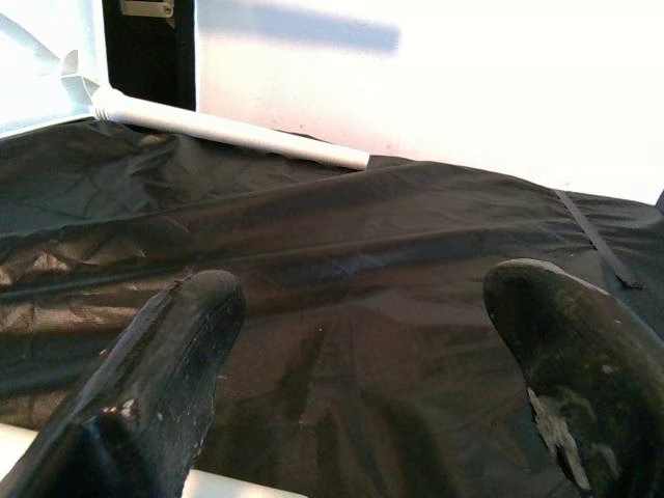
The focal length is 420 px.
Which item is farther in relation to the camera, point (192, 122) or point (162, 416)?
point (192, 122)

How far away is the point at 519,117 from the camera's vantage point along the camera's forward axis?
60.1 centimetres

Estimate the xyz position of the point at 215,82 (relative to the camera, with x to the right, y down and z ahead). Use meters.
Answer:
(-0.187, -0.256, 0.663)

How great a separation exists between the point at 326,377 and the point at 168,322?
159 millimetres

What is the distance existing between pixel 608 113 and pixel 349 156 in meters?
0.369

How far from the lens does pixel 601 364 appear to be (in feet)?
0.212

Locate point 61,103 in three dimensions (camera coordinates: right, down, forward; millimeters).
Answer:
(-335, -174, 515)

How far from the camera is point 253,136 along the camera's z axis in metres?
0.555

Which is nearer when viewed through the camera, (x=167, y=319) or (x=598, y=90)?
(x=167, y=319)

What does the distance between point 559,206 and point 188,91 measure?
1.870ft

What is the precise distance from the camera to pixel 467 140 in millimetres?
623

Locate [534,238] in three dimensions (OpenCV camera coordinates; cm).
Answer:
(18.5, -0.5, 38.3)

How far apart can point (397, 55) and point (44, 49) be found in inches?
17.22

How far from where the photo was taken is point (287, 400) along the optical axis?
0.681 feet

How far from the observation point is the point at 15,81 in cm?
44.9

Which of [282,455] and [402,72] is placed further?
[402,72]

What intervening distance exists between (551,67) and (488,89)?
0.085m

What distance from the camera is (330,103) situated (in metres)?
0.640

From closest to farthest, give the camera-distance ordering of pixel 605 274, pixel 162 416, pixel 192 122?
pixel 162 416, pixel 605 274, pixel 192 122

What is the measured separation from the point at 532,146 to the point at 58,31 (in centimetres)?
62.3

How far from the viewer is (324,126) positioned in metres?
0.653

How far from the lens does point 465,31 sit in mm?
575

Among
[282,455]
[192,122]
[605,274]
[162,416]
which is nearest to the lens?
[162,416]
